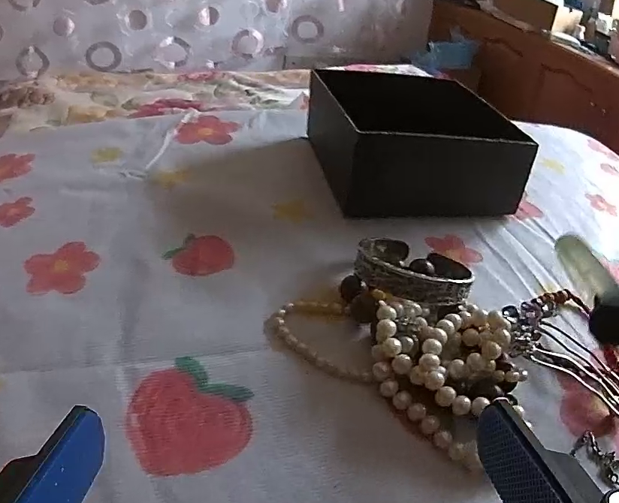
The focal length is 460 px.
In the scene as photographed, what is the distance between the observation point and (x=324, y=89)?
1.007 feet

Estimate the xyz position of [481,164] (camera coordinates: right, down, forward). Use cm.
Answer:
(10.6, -5.4, 26.7)

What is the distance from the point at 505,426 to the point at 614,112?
1.59 meters

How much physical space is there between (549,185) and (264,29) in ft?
6.22

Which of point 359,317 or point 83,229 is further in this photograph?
point 83,229

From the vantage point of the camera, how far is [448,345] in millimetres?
186

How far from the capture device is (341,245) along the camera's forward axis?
0.26 meters

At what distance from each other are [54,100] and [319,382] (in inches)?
45.71

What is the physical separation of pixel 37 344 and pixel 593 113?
66.04 inches

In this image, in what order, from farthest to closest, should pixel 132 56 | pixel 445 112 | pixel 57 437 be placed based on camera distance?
pixel 132 56 > pixel 445 112 > pixel 57 437

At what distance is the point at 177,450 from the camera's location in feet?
0.50

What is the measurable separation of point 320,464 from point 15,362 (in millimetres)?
139

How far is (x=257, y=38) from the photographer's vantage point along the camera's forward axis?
196.4 cm

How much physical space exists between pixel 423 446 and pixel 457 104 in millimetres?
285

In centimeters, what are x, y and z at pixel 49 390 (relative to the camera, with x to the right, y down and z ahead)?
(-10.8, 5.7, 16.4)

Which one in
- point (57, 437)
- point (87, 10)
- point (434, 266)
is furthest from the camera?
point (87, 10)

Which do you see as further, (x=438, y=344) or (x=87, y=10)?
(x=87, y=10)

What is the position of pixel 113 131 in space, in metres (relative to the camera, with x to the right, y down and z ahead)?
(-0.165, -0.104, 0.360)

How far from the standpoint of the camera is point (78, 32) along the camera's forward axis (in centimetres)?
166.7

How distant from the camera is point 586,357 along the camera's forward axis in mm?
205

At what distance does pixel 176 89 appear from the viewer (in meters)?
1.21

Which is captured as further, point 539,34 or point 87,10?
point 87,10

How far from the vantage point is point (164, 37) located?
71.77 inches
